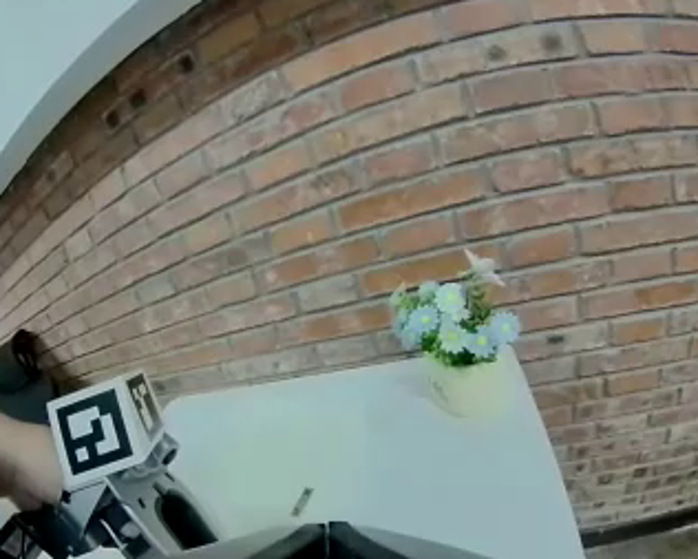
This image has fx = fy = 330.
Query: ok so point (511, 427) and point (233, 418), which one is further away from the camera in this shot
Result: Point (233, 418).
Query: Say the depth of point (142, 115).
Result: Roughly 56.3cm.
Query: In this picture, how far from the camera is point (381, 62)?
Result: Roughly 48.0cm.
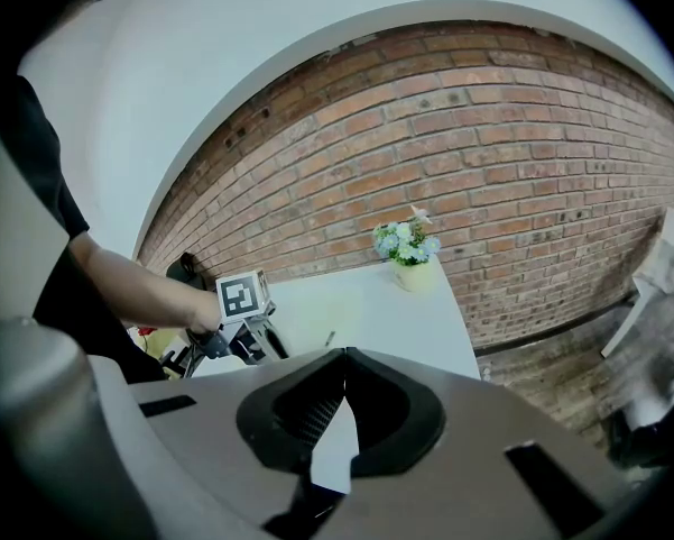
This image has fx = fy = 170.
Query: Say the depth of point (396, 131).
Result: Roughly 37.2cm.
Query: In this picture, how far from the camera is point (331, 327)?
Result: Roughly 44.9cm.
